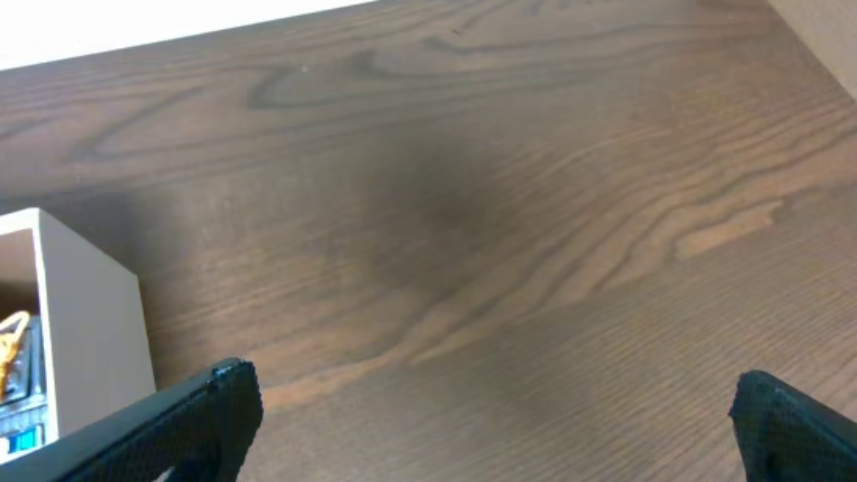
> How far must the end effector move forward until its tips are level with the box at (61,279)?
That'd be 148 mm.
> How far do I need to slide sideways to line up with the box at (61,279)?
Looks like 222 mm left.
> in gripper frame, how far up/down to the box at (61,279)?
It's 64 mm down in the gripper's frame.
